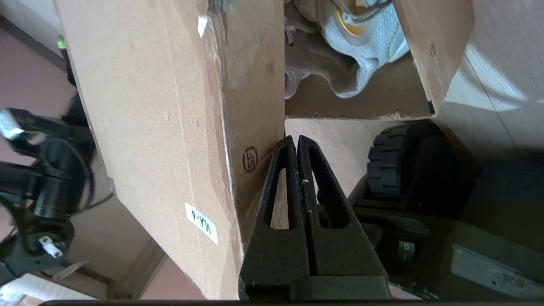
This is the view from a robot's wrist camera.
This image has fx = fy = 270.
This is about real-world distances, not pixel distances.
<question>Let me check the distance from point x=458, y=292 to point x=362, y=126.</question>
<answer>approx 31.4 cm</answer>
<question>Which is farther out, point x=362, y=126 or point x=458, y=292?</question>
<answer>Point x=362, y=126 is further.</answer>
